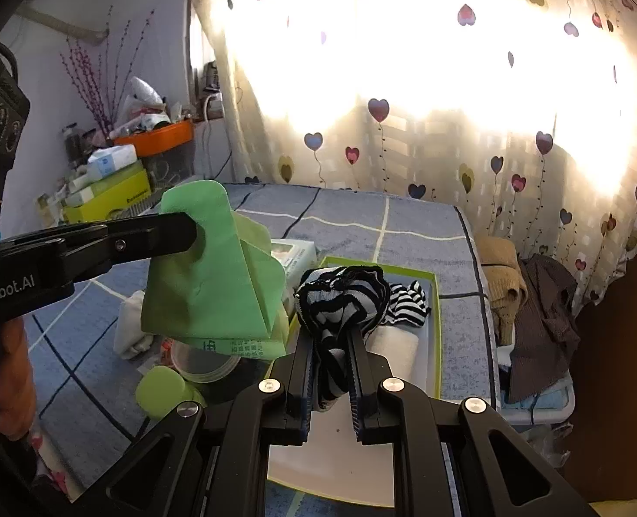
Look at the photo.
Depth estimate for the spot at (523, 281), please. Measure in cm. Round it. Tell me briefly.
45 cm or so.
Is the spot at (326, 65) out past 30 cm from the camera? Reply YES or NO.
YES
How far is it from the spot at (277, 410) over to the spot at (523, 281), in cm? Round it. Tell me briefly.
roughly 59 cm
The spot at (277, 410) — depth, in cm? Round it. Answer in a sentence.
The depth is 7 cm.
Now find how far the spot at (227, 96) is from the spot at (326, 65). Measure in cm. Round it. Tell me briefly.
~27 cm
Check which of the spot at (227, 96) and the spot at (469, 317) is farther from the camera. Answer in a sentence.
The spot at (227, 96) is the more distant one.
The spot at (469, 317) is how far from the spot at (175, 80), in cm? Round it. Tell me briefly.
Best guess: 108 cm.
